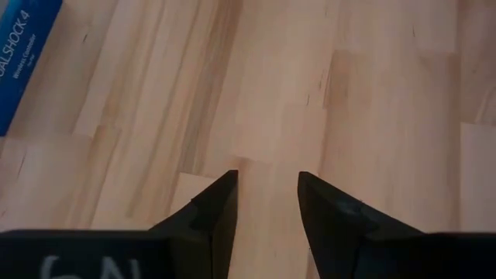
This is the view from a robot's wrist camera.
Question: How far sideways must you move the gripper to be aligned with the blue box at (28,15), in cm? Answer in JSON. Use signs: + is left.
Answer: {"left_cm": 23.8}

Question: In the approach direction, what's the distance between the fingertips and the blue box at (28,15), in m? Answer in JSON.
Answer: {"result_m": 0.186}

